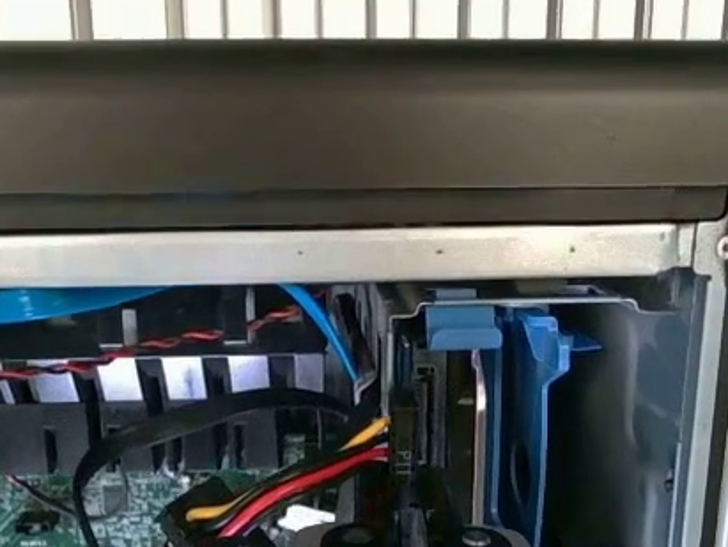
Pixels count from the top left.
Q1. please estimate depth for pixel x=681, y=186
A1. Pixel x=681, y=186 has a depth from the camera of 147 millimeters.

Q2. Out of pixel x=484, y=195 and pixel x=114, y=413, which is closer in?
A2. Of pixel x=484, y=195 and pixel x=114, y=413, the camera is closer to pixel x=484, y=195.

Q3. For this image, determine the depth of pixel x=557, y=0.
A3. Seen from the camera, pixel x=557, y=0 lies at a depth of 309 millimeters.

Q4. How far does the camera sit from pixel x=156, y=101?
A4. The distance from the camera to pixel x=156, y=101 is 136 millimeters.

